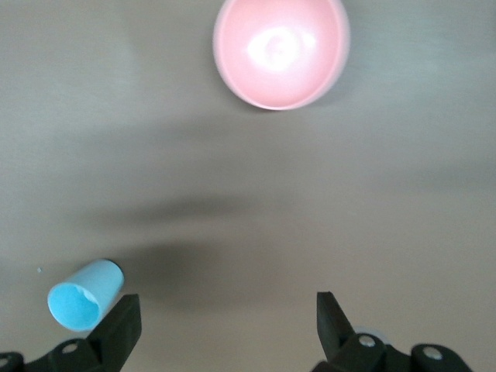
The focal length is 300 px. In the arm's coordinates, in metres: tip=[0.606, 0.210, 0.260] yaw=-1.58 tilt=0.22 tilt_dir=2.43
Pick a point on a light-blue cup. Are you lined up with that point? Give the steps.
Light-blue cup: pixel (80, 301)
Where the gripper would land: (266, 177)
Error right in the picture ≈ -0.270 m
Error up in the picture ≈ -0.180 m
Picture right, in the arm's axes = (cos(yaw), sin(yaw)) = (cos(-1.58), sin(-1.58)) = (-0.009, -1.000)
Picture up, in the arm's axes = (-sin(yaw), cos(yaw)) = (1.000, -0.009)
Move = error right × picture right + error up × picture up = -0.270 × (-0.009, -1.000) + (-0.180) × (1.000, -0.009) = (-0.178, 0.272) m
Goal = tip + move = (0.606, 0.210) + (-0.178, 0.272) = (0.428, 0.482) m
Length of the move = √((-0.178)² + 0.272²) = 0.325 m
Lined up (within 0.02 m)? 0.325 ≥ 0.02, so no
